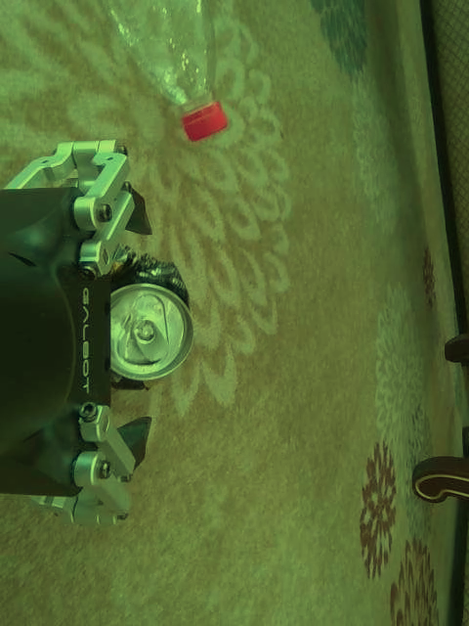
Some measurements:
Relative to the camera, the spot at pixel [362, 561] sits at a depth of 55.8cm.
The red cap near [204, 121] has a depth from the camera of 26.5cm.
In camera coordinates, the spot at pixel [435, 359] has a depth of 116.7cm.
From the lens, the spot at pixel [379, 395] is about 67.3cm away.
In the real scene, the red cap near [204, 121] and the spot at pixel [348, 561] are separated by 56.5cm, point to point.
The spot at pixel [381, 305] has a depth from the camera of 72.3cm.
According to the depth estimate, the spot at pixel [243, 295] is 35.8cm from the camera.
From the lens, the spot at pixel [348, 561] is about 51.4cm away.
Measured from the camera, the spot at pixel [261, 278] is 38.4cm away.
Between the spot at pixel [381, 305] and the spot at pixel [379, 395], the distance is 16.9cm.
